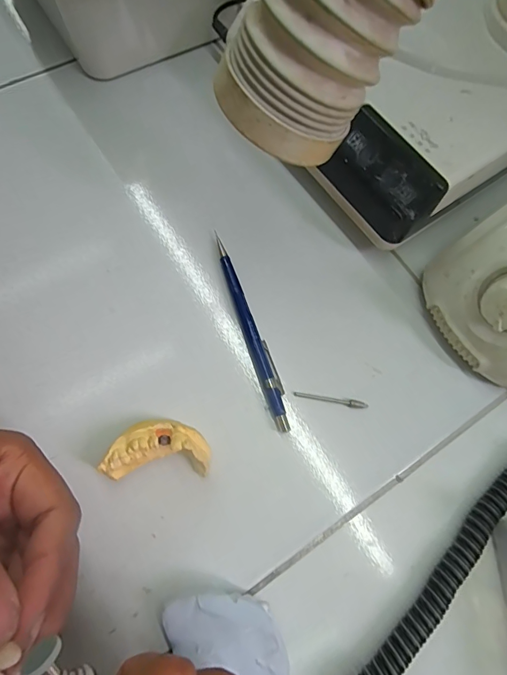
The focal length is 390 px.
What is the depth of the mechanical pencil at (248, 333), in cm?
25.3
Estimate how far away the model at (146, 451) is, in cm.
22.0
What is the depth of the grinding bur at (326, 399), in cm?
24.3
